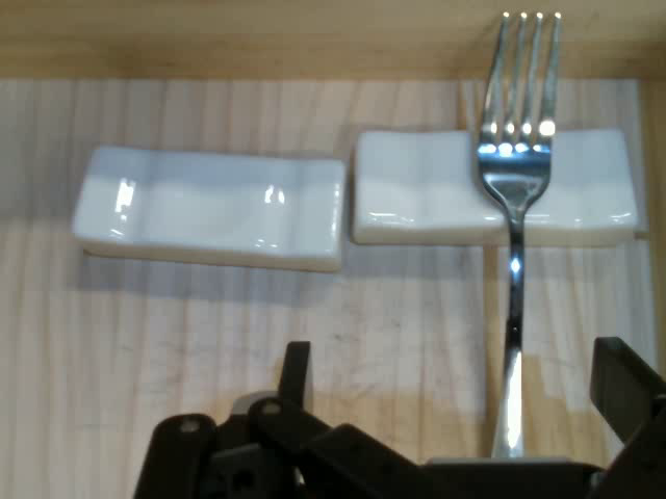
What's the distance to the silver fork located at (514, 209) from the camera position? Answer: Approx. 23.3 cm
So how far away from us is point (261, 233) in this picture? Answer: Approx. 24.1 cm
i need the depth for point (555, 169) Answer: Approx. 23.8 cm
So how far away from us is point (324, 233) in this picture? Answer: Approx. 24.0 cm
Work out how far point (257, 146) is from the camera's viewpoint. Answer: Approx. 26.8 cm
